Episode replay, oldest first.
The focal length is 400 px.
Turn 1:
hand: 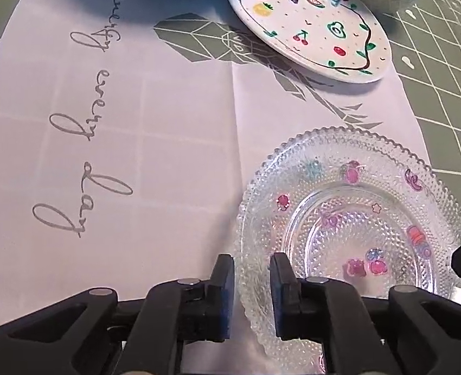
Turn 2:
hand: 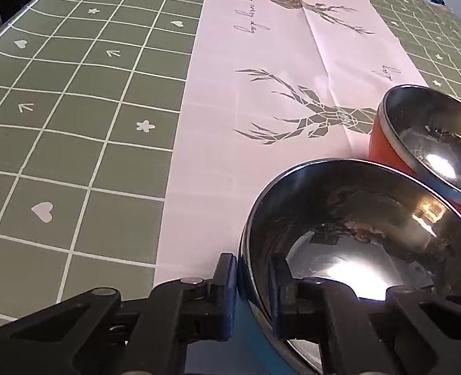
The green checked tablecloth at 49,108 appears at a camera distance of 0.293 m.
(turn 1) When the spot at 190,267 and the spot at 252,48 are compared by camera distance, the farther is the spot at 252,48.
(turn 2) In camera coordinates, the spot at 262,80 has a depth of 0.382 m.
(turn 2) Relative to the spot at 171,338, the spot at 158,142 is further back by 0.219 m.
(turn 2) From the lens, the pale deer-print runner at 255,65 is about 0.400 m away.
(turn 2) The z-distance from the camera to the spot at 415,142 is 0.286 m.
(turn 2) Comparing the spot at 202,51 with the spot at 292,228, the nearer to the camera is the spot at 292,228.
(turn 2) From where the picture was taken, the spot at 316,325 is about 0.100 m away.
